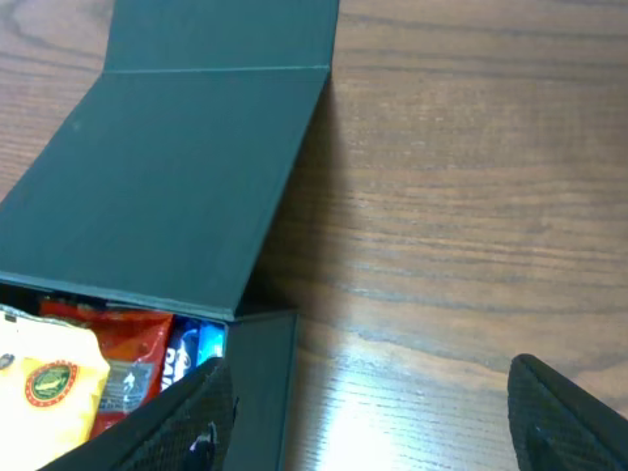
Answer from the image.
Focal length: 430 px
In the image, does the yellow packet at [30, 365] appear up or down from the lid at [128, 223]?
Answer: Down.
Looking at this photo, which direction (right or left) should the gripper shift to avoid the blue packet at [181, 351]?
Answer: Right.
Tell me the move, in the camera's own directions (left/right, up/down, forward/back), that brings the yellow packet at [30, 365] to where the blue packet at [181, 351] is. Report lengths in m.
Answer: 0.073 metres to the right, 0.001 metres up, 0.028 metres forward.
